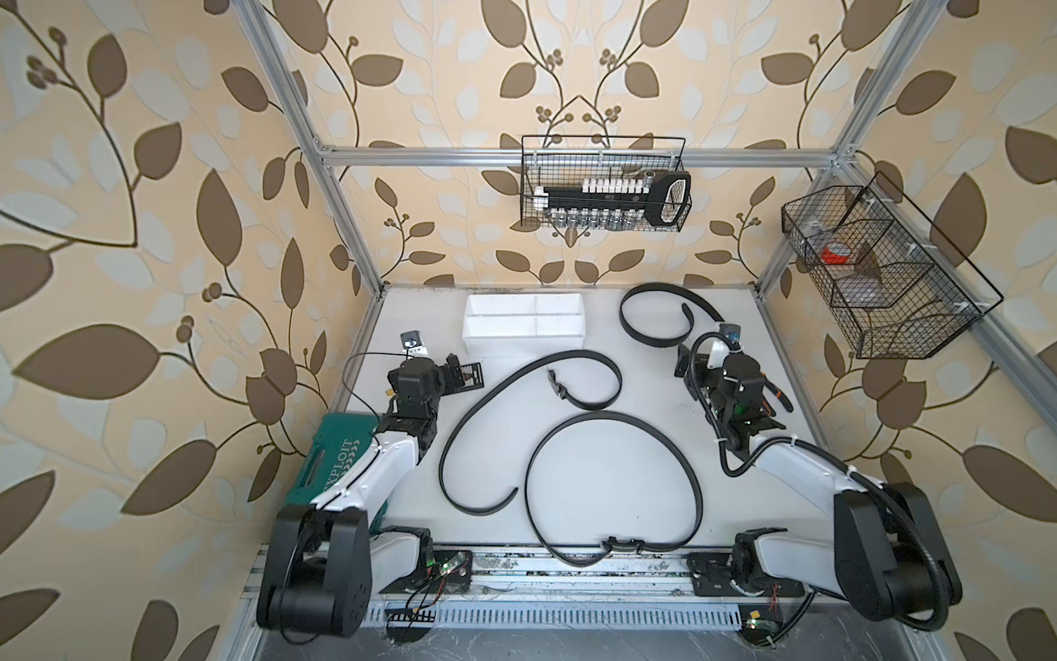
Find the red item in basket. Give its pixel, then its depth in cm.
(839, 259), 83.3 cm
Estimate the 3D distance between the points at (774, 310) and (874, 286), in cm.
42.8
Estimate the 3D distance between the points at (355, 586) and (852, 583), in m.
0.54
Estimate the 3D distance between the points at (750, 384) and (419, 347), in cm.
58.1
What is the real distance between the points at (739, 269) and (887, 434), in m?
0.57
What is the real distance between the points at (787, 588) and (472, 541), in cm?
59.0
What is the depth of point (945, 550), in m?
0.42
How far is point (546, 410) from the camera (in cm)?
97.9
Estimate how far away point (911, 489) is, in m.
0.45
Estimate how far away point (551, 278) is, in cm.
125.1
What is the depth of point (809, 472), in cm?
52.0
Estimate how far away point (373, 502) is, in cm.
49.3
